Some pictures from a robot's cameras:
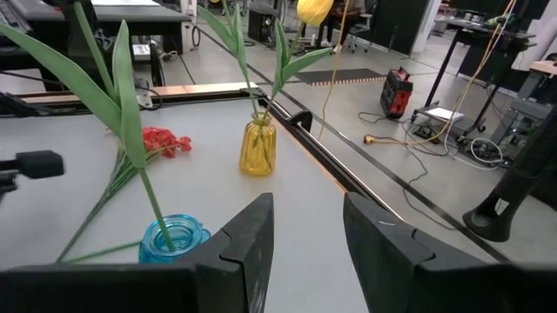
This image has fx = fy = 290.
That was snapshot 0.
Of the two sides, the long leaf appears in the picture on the left.
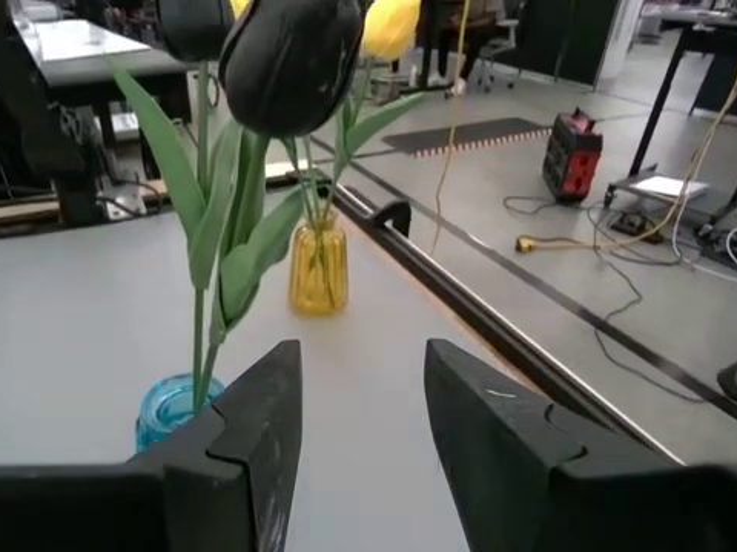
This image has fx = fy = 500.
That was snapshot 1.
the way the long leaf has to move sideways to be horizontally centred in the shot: right.
